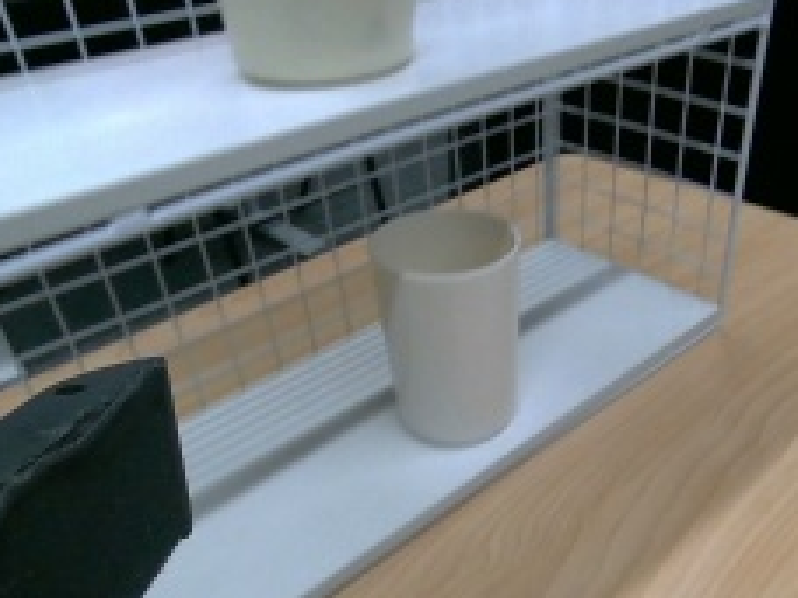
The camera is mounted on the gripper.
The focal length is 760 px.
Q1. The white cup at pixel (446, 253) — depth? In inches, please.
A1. around 15.6 in

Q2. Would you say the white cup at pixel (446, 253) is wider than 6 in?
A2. no

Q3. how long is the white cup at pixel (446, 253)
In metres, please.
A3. around 0.118 m

